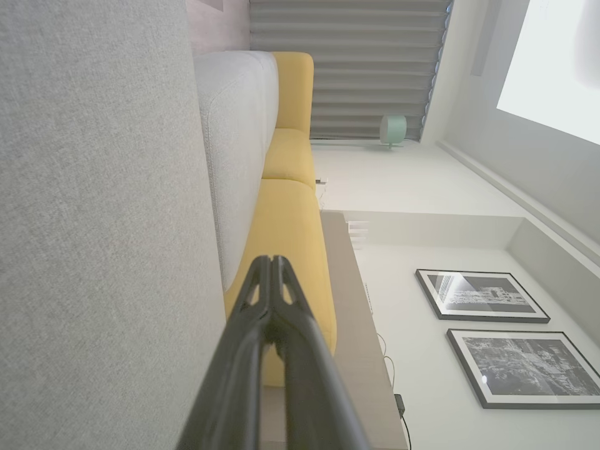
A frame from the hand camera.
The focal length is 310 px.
**Question:** Depth of the surface at 470,342 from the viewer (m)? No need to be exact. Answer in JSON.
**Answer:** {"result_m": 1.5}

**Question:** What's the distance from my viewpoint to the surface at 459,25 (m)? No need to be exact. Answer in JSON.
**Answer:** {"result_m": 3.3}

**Question:** What's the length of the vector from the surface at 598,173 to the surface at 469,182 (m)? No need to be exact. Answer in JSON.
**Answer:** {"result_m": 0.9}

